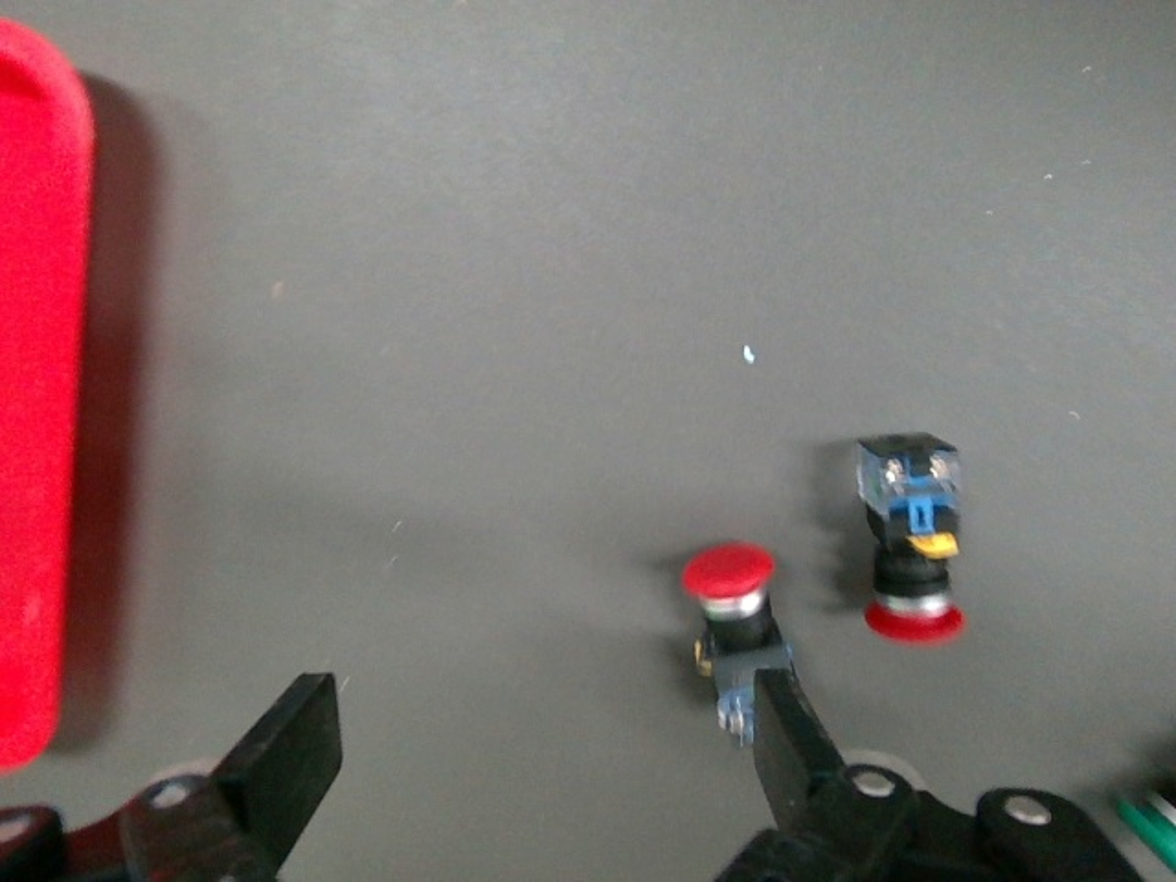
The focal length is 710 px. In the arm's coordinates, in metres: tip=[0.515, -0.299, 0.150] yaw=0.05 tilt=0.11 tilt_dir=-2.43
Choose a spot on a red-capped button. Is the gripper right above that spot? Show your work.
Red-capped button: at (728, 570)
Going straight down, the gripper lands at: (602, 532)
Gap right in the picture ≈ 0.054 m
Gap up in the picture ≈ -0.012 m
Picture right, in the arm's axes = (cos(yaw), sin(yaw)) = (cos(0.05), sin(0.05)) = (0.999, 0.050)
Picture up, in the arm's axes = (-sin(yaw), cos(yaw)) = (-0.050, 0.999)
Move = gap right * picture right + gap up * picture up = 0.054 * (0.999, 0.050) + (-0.012) * (-0.050, 0.999) = (0.055, -0.009) m
Goal = tip + move = (0.515, -0.299) + (0.055, -0.009) = (0.570, -0.308) m
Length of the move = sqrt(0.055^2 + (-0.009)^2) = 0.056 m
Lined up (within 0.02 m)? 0.056 >= 0.02, so no
